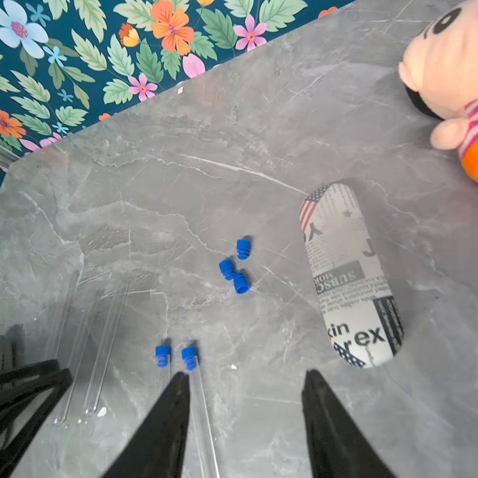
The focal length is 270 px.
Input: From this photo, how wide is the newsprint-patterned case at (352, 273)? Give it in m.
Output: 0.056 meters
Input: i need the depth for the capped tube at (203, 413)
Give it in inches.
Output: 10.6 inches
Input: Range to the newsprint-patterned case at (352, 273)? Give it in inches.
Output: 8.8 inches
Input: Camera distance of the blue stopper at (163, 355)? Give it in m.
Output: 0.298 meters
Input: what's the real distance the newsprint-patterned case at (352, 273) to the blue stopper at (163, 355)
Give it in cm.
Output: 21.7 centimeters
